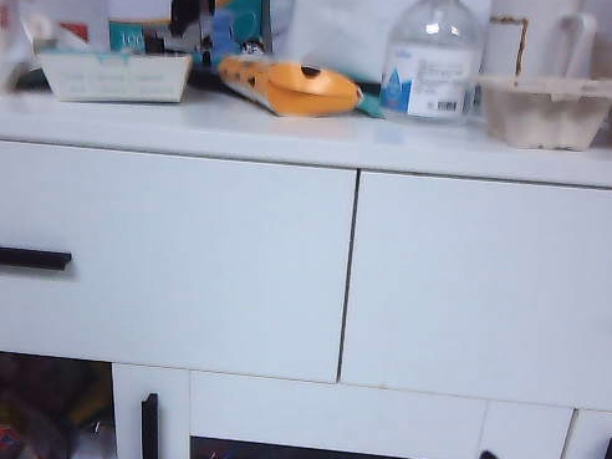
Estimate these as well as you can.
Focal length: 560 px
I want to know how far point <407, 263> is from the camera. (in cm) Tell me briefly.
In this image, the depth of point <407, 263> is roughly 43.8 centimeters.
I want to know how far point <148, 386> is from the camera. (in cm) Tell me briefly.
In this image, the depth of point <148, 386> is roughly 49.7 centimeters.
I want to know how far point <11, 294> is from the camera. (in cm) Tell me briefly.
In this image, the depth of point <11, 294> is roughly 47.6 centimeters.
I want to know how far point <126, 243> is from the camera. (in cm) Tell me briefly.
In this image, the depth of point <126, 243> is roughly 45.2 centimeters.
